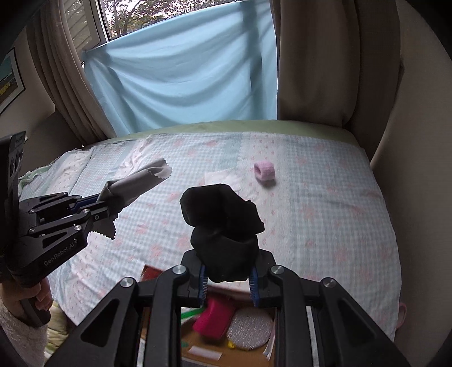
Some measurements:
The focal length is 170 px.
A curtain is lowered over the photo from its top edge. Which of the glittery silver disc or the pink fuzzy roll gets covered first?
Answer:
The pink fuzzy roll.
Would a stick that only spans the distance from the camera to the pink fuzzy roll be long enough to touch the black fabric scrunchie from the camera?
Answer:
Yes.
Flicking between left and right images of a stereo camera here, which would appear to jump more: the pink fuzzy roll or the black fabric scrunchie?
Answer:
The black fabric scrunchie.
